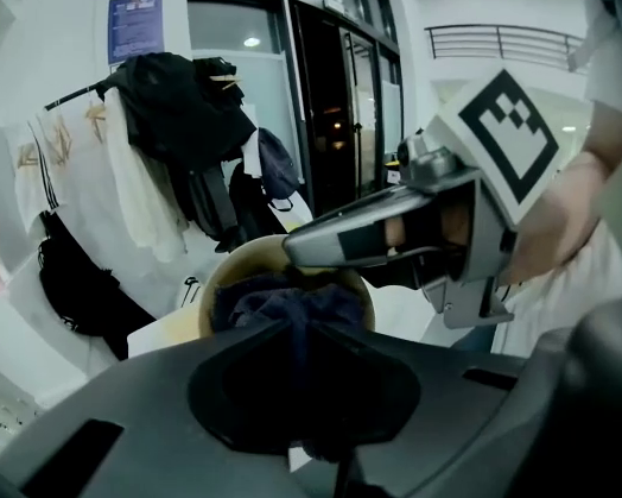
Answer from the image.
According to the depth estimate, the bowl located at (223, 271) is 0.12 m from the camera.
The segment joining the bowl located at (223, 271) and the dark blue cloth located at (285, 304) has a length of 0.05 m.
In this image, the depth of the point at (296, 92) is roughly 1.23 m.
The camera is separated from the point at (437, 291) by 0.12 m.
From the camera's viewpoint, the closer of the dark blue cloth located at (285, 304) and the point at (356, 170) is the dark blue cloth located at (285, 304).
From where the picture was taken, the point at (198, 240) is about 0.98 m away.
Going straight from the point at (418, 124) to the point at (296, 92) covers 2.63 m.
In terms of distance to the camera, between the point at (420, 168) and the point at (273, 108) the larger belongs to the point at (273, 108).
